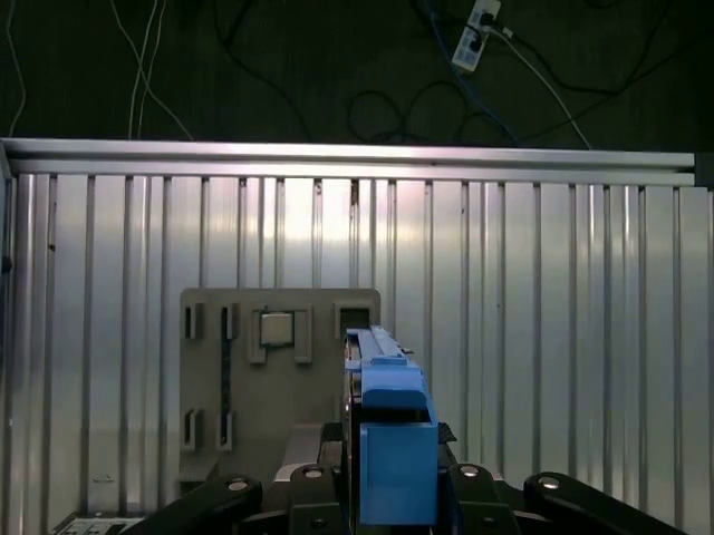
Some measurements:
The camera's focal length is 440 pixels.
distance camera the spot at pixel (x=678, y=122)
54.5 inches from the camera.
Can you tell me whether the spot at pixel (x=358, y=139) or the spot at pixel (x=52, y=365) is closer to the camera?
It's the spot at pixel (x=52, y=365).
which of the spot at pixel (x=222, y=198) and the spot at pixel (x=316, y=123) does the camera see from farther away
That's the spot at pixel (x=316, y=123).
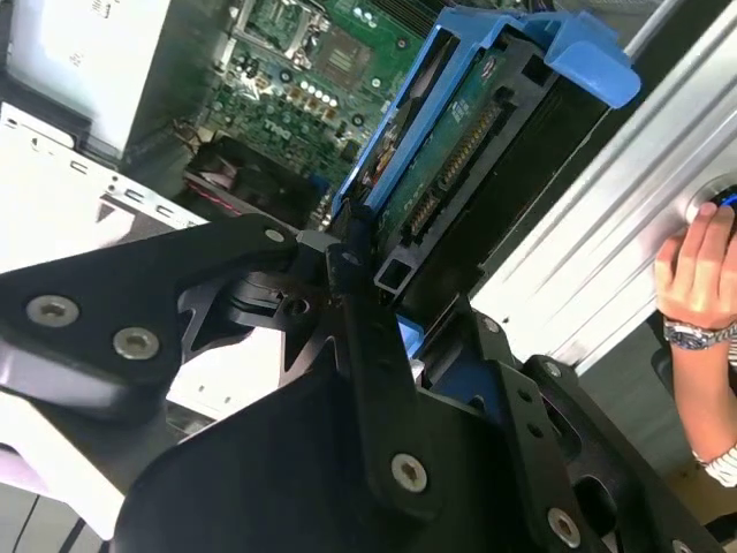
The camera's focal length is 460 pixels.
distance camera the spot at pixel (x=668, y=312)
20.0 inches from the camera.
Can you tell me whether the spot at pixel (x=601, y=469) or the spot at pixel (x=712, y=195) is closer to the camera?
It's the spot at pixel (x=601, y=469).
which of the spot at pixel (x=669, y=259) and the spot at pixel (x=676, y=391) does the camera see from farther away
That's the spot at pixel (x=676, y=391).
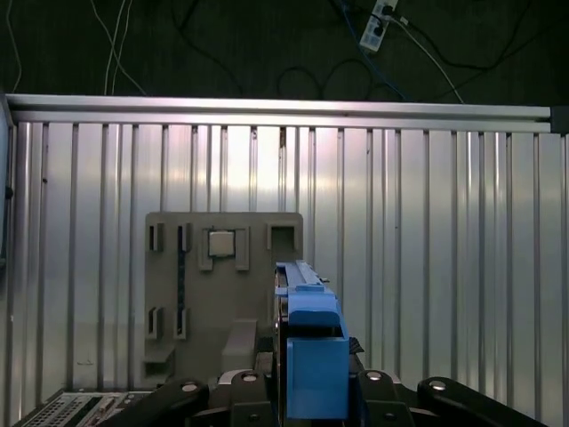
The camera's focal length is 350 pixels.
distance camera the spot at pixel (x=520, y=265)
19.4 inches from the camera.
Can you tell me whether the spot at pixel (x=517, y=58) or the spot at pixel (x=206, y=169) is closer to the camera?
It's the spot at pixel (x=206, y=169).
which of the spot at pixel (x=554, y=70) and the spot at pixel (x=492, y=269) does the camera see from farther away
That's the spot at pixel (x=554, y=70).
